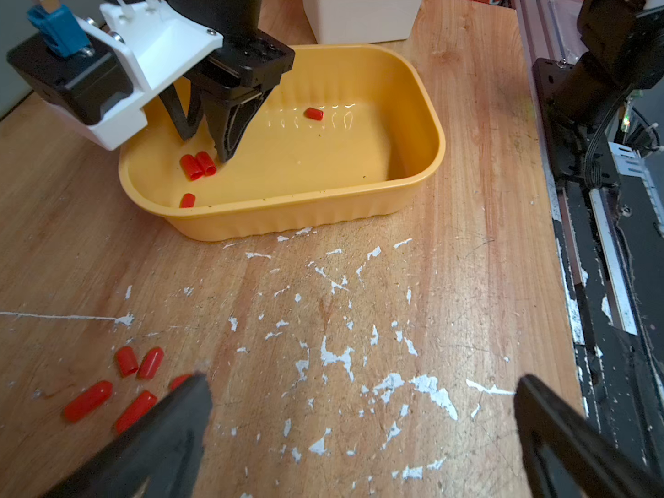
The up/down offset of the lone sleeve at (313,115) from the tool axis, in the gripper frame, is 1.1 in up.
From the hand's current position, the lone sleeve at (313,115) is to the left.
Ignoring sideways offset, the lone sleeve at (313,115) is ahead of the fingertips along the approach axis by 11.2 in.
